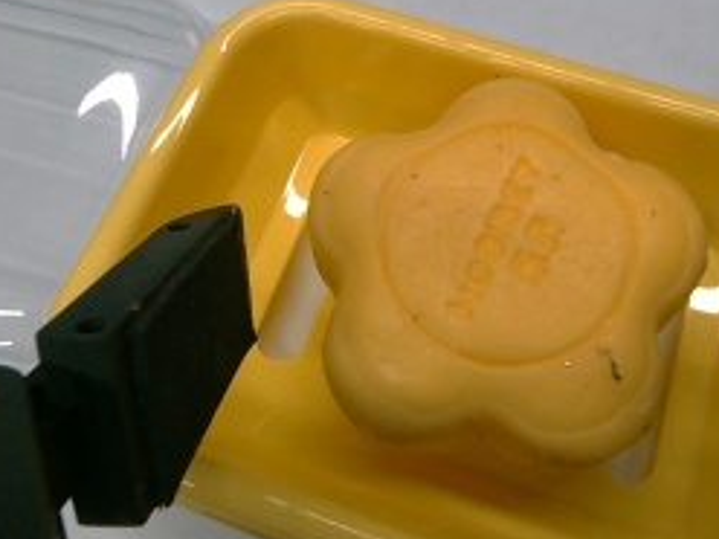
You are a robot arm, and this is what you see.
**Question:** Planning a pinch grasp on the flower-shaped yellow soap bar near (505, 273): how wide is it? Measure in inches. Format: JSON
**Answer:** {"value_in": 2.3}

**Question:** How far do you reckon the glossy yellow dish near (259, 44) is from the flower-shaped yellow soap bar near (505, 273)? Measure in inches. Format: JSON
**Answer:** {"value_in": 2.7}

